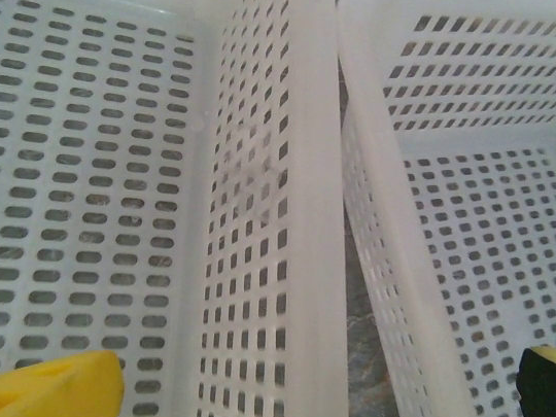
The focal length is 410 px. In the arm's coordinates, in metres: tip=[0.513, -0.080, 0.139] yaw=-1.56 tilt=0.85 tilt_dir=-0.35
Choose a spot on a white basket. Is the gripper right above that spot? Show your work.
White basket: pixel (165, 213)
Spot straight below the gripper: (293, 367)
Gap right in the picture ~ -0.038 m
Gap up in the picture ~ 0.072 m
Picture right, in the arm's axes = (cos(yaw), sin(yaw)) = (cos(-1.56), sin(-1.56)) = (0.011, -1.000)
Picture up, in the arm's axes = (-sin(yaw), cos(yaw)) = (1.000, 0.011)
Move = gap right * picture right + gap up * picture up = -0.038 * (0.011, -1.000) + 0.072 * (1.000, 0.011) = (0.072, 0.039) m
Target = tip + move = (0.513, -0.080) + (0.072, 0.039) = (0.585, -0.041) m
Distance to move = sqrt(0.072**2 + 0.039**2) = 0.082 m
Lined up (within 0.02 m)? 0.082 >= 0.02, so no
